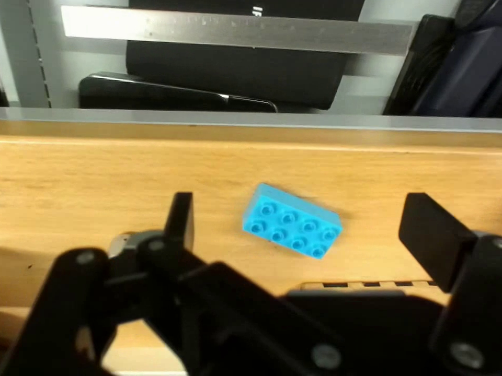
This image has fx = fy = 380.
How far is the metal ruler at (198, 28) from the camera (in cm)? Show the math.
Physical size ≈ 30.7 cm
Edge pixels: (62, 21), (412, 40)
Size in the image = √((412 - 62)² + (40 - 21)²) = 351 px
Distance from the camera = focal length · physical size / size in the image = 380 · 30.7 / 351 = 33.2 cm
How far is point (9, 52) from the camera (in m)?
0.35
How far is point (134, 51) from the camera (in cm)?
36.0
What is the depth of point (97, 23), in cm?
34.5
